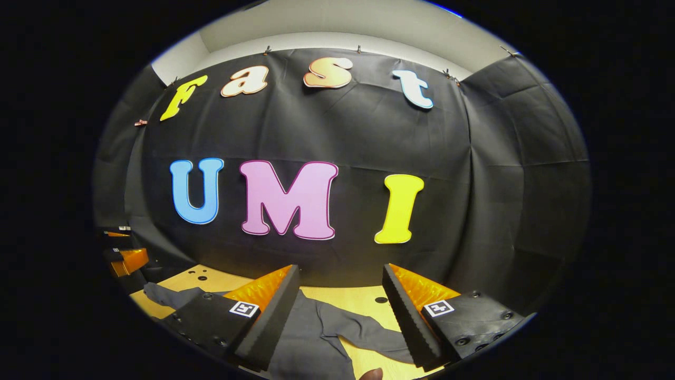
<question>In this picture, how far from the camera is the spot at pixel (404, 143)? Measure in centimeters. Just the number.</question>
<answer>60.2</answer>
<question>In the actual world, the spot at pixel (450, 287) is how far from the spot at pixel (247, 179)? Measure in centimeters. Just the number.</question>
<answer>101.3</answer>
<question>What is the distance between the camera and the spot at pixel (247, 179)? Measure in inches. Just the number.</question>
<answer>21.3</answer>
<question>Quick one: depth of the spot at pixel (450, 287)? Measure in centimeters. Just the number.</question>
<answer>53.5</answer>
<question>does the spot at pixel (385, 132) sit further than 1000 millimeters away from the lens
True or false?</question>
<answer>False.</answer>
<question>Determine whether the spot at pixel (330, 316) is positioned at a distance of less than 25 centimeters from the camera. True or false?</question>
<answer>False.</answer>
